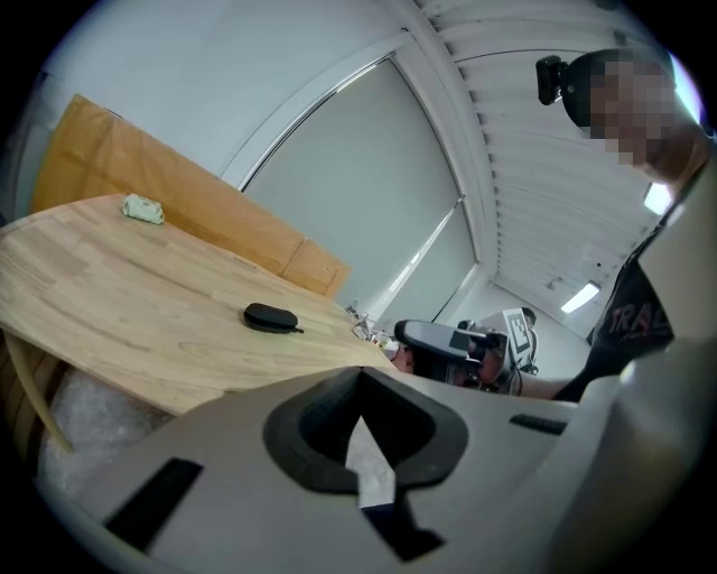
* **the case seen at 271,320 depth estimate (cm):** 42
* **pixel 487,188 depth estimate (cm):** 161
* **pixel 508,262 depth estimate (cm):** 260
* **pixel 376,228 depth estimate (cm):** 139
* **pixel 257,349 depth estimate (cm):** 35
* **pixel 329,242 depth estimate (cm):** 122
